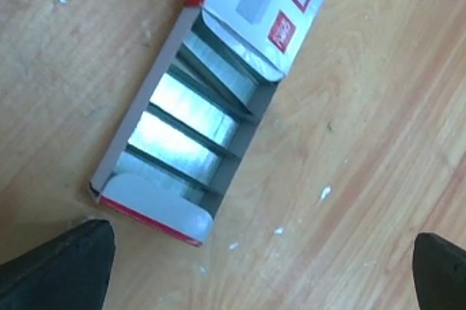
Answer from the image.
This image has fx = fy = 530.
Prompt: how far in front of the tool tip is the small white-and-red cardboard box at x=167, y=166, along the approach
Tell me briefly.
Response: About 0.7 inches.

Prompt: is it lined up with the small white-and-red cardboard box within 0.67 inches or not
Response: No.

